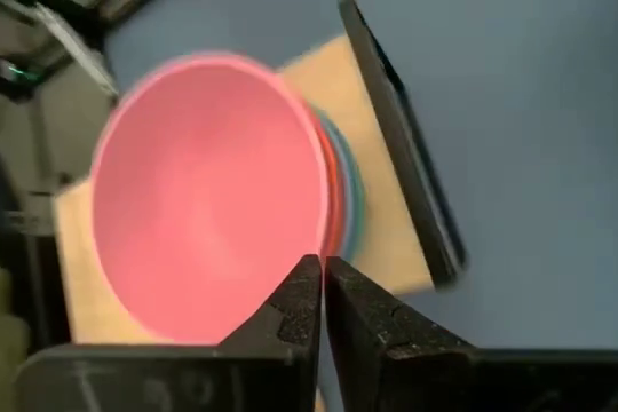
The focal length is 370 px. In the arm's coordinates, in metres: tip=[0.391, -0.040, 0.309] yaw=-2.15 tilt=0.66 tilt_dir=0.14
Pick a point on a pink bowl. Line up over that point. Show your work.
Pink bowl: at (211, 204)
Where the gripper would land: (411, 260)
Error right in the image ≈ -0.108 m
Error up in the image ≈ 0.036 m
Image right, in the arm's axes = (cos(yaw), sin(yaw)) = (cos(-2.15), sin(-2.15)) = (-0.547, -0.837)
Image up, in the arm's axes = (-sin(yaw), cos(yaw)) = (0.837, -0.547)
Move = error right × image right + error up × image up = -0.108 × (-0.547, -0.837) + 0.036 × (0.837, -0.547) = (0.089, 0.071) m
New position = tip + move = (0.391, -0.040) + (0.089, 0.071) = (0.480, 0.031) m
Length of the move = √(0.089² + 0.071²) = 0.114 m
Lined up already (within 0.02 m)? 0.114 ≥ 0.02, so no
